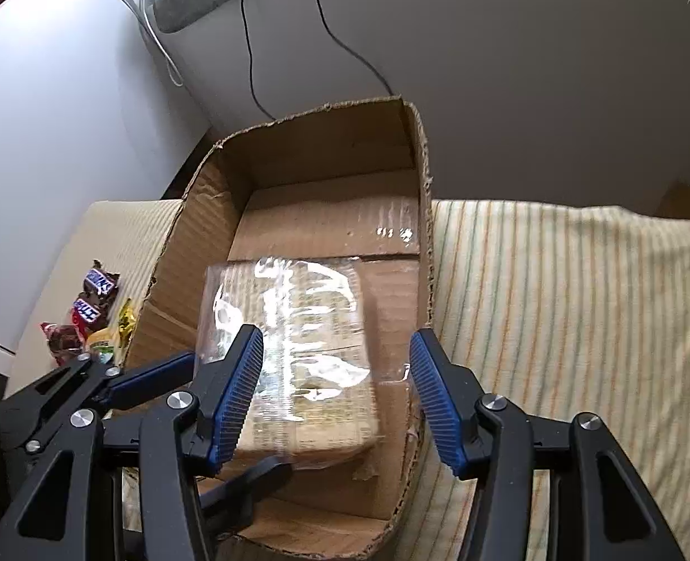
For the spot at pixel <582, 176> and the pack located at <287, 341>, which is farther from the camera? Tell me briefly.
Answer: the spot at pixel <582, 176>
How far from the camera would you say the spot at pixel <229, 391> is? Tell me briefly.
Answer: Depth: 8.5 centimetres.
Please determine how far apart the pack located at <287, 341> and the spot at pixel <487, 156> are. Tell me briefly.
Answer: Estimated: 50.4 centimetres.
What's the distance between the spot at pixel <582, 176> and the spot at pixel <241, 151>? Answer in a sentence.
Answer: It's about 55.4 centimetres.
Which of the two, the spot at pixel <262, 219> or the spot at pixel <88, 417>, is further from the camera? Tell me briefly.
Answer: The spot at pixel <262, 219>, by depth.
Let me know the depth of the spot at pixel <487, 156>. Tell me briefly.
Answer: Estimated at 52.4 centimetres.
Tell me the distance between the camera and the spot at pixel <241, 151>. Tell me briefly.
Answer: Somewhere near 26.3 centimetres.
